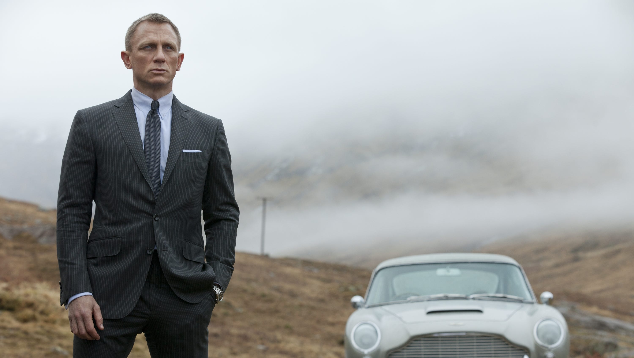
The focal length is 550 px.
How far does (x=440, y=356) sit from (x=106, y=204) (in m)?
4.02

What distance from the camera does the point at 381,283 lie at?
6973mm

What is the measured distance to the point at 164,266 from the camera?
88.0 inches

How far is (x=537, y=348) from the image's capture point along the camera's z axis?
207 inches

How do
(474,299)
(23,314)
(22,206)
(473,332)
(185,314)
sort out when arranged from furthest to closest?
(22,206) → (23,314) → (474,299) → (473,332) → (185,314)

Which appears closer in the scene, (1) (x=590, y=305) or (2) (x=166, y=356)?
(2) (x=166, y=356)

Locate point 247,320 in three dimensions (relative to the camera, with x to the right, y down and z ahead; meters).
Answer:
(-2.19, 4.49, 17.45)

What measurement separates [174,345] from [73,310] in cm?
42

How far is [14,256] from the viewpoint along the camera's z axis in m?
19.0

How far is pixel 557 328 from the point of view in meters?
5.41

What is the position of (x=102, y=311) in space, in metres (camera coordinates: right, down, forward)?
(-0.85, 0.53, 2.18)

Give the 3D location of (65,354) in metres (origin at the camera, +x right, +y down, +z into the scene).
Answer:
(-3.67, 2.57, 8.04)

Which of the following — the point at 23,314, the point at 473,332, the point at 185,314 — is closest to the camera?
the point at 185,314

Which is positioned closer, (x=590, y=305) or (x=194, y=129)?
(x=194, y=129)

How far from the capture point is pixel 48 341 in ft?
29.0

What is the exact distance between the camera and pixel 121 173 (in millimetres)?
2285

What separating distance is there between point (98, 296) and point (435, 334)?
12.7 ft

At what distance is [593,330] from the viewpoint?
18.5 metres

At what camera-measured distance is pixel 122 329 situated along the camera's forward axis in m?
2.20

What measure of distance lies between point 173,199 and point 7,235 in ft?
77.4

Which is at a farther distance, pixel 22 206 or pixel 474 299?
pixel 22 206

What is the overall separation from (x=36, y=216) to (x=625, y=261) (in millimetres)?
71727

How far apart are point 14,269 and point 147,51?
1680cm
